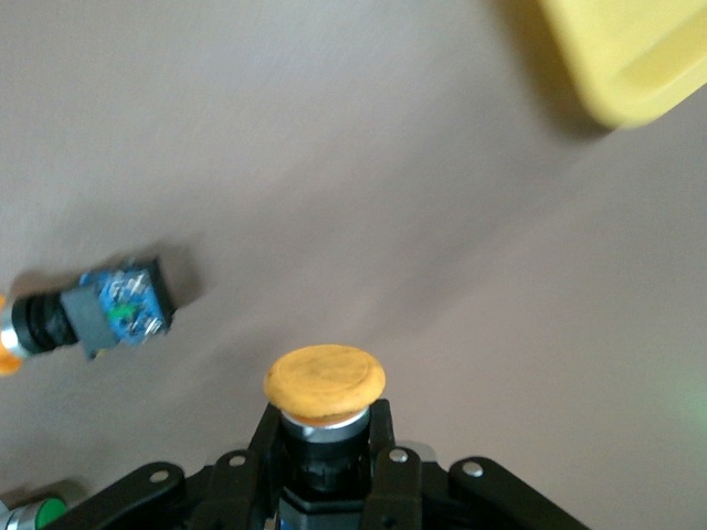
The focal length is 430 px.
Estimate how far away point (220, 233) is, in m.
0.22
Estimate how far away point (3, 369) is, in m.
0.19
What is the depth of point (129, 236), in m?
0.21
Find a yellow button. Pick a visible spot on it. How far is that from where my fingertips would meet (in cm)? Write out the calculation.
Where the fingertips would meet: at (327, 422), depth ~ 16.4 cm
Yellow button: at (323, 383), depth ~ 12.8 cm
Ahead = object depth - fingertip depth = 12.8 - 16.4 = -3.6 cm
Right of the fingertips ~ 0.1 cm
Down from the fingertips ~ -2.5 cm
Total distance = sqrt(ahead**2 + right**2 + down**2) = sqrt((-3.6)**2 + 0.1**2 + (-2.5)**2) = 4.4 cm
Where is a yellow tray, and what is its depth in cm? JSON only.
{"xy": [634, 52], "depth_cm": 23.8}
